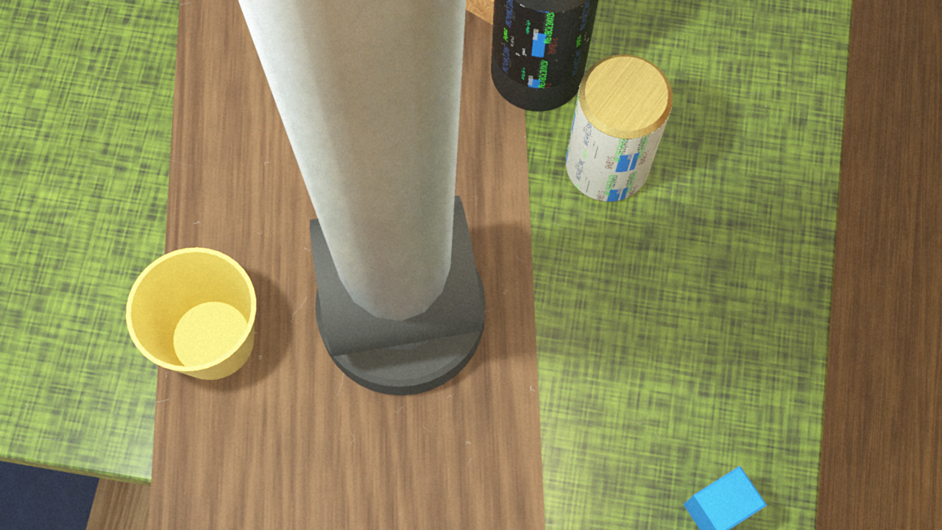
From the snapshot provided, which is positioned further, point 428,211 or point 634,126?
point 634,126

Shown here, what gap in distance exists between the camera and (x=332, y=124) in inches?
16.72

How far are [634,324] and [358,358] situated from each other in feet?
0.693

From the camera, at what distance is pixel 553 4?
0.831m

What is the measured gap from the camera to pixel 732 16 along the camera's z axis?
1.014 metres

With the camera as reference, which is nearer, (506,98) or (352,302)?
(352,302)

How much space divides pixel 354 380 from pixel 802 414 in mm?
331

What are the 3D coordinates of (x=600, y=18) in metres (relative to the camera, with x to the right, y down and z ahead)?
(0.108, -0.205, 1.013)

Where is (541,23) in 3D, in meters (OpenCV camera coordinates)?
(0.049, -0.169, 0.854)

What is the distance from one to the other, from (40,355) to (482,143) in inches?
14.73

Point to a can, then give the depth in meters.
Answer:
[617, 126], 0.844 meters

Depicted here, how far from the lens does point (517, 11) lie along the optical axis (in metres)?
0.852

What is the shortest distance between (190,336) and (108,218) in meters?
0.120

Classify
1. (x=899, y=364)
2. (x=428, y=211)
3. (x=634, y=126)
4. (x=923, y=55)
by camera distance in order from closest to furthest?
1. (x=428, y=211)
2. (x=634, y=126)
3. (x=899, y=364)
4. (x=923, y=55)

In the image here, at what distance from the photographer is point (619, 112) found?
33.38 inches

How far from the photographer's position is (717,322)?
0.925m

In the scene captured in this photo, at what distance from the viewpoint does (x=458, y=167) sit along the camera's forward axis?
0.964m

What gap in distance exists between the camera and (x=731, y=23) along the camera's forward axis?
3.320ft
